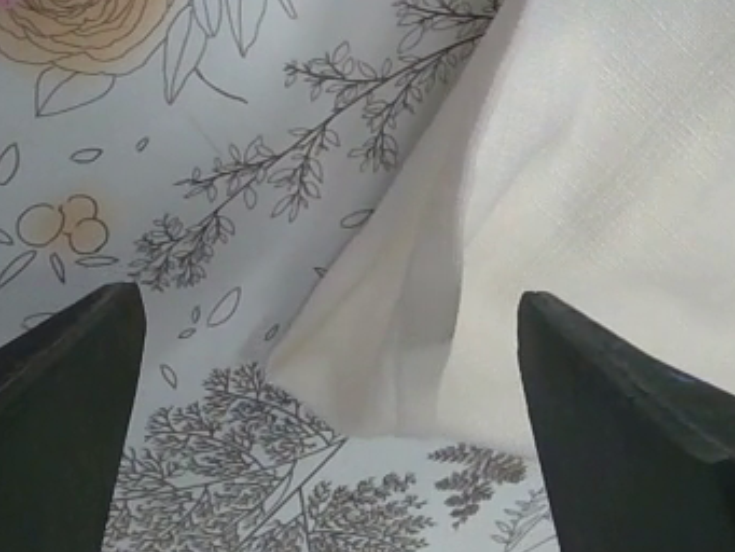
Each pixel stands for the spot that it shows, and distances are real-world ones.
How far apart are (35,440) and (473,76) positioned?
0.378ft

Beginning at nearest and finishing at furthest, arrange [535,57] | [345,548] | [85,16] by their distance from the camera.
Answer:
[85,16]
[535,57]
[345,548]

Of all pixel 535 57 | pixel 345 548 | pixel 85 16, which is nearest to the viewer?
pixel 85 16

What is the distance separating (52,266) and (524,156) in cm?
10.2

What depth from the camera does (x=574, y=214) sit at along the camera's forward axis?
0.20 meters

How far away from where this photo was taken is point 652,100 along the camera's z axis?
0.619 feet

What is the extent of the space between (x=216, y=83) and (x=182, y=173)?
2.0 centimetres

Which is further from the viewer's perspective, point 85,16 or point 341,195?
point 341,195

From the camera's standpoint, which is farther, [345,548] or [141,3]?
[345,548]

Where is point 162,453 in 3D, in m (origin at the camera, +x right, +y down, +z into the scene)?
(-0.049, 0.043, 0.206)

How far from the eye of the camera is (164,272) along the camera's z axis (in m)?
0.18

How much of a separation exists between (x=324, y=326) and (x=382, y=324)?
1.4 cm

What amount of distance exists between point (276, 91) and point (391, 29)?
0.090 feet

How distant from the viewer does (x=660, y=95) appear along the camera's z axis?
7.43 inches

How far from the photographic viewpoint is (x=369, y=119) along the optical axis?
0.597 ft

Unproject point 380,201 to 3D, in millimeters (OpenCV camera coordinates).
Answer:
(3, -17, 193)

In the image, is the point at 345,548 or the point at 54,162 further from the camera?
the point at 345,548

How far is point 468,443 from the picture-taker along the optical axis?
8.70 inches

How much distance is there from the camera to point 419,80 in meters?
0.18

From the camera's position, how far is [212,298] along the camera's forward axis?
19.0 cm

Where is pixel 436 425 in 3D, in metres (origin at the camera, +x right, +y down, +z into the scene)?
(0.017, 0.036, 0.210)

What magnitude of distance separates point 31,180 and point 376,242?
7.5 centimetres

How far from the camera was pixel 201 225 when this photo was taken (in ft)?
0.59
